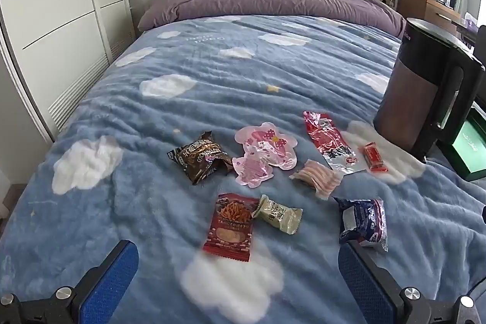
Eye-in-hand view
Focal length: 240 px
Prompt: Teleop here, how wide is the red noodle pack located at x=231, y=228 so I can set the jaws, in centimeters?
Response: 5.2cm

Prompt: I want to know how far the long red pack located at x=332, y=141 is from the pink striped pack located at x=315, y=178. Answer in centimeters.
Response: 9.9cm

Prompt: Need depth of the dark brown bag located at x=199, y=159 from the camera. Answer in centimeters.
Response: 33.5cm

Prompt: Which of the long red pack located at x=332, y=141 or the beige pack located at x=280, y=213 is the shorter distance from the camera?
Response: the beige pack

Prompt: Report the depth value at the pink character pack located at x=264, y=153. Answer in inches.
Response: 14.2in

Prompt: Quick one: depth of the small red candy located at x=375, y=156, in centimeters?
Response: 34.3cm

